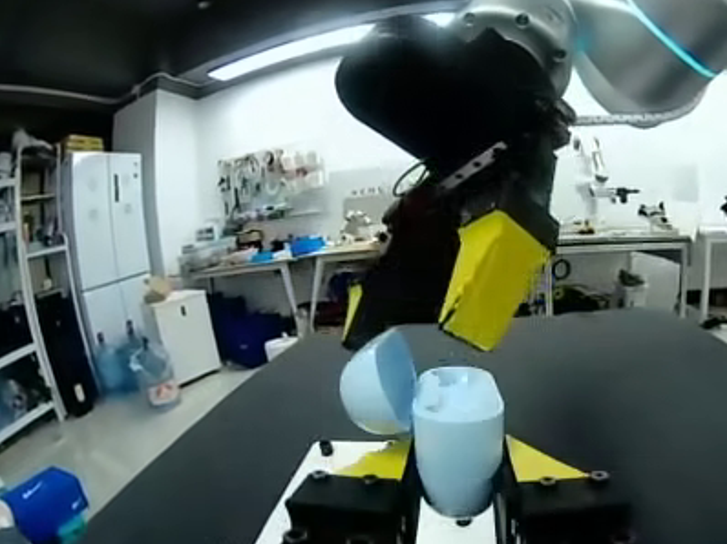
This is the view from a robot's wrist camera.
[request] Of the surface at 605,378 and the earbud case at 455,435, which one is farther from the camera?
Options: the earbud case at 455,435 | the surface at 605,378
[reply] the surface at 605,378
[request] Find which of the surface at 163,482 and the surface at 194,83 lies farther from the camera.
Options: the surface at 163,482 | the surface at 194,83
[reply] the surface at 194,83
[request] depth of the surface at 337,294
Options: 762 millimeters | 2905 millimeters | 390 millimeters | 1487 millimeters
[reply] 2905 millimeters
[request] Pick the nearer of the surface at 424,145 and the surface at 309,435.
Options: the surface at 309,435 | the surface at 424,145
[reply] the surface at 424,145
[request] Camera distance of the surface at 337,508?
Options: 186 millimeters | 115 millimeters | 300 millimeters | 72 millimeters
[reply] 72 millimeters
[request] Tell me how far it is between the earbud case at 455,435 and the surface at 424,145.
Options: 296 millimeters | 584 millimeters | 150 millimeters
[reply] 150 millimeters
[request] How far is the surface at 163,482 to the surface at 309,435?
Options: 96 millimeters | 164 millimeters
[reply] 164 millimeters
